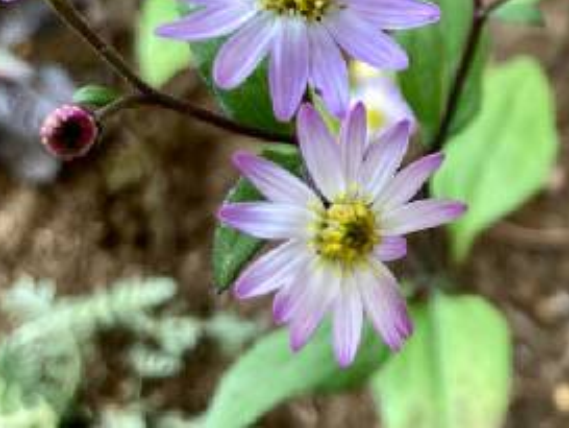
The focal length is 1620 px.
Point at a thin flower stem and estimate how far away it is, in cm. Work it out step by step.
Pixel: (142, 84)
Endpoints: (46, 1), (290, 143)
Apparent span = √((290 - 46)² + (143 - 1)²) = 282 px
True span ≈ 2.5 cm
Distance = focal length · true span / apparent span = 1620 · 2.5 / 282 = 14.4 cm
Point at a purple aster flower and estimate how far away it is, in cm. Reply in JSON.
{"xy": [294, 5], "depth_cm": 14.4}
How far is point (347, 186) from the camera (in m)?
0.14
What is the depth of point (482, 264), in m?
0.23
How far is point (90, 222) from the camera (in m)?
0.21
